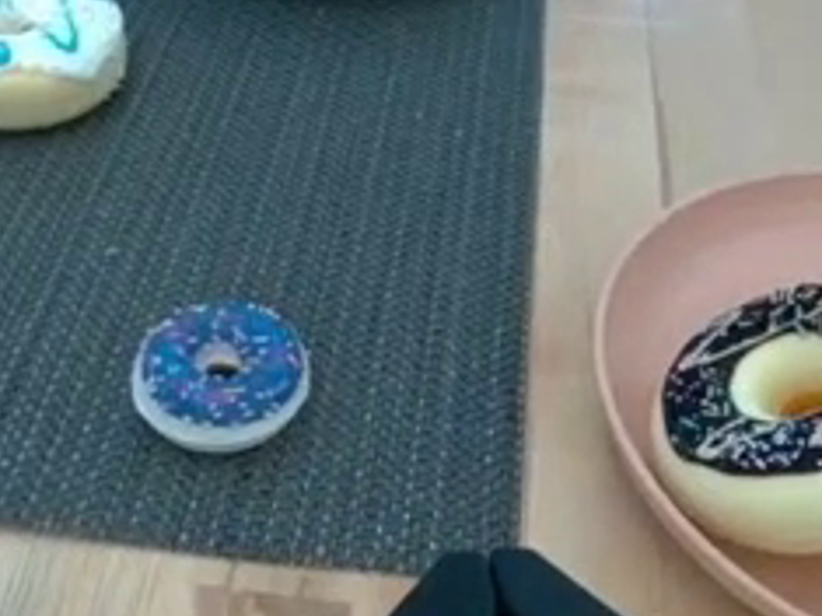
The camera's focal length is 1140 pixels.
For the blue donut at (225,358), the width is 1.8 in.
Between the blue donut at (225,358) and the white donut at (8,47), the one that lies farther from the camera is the white donut.
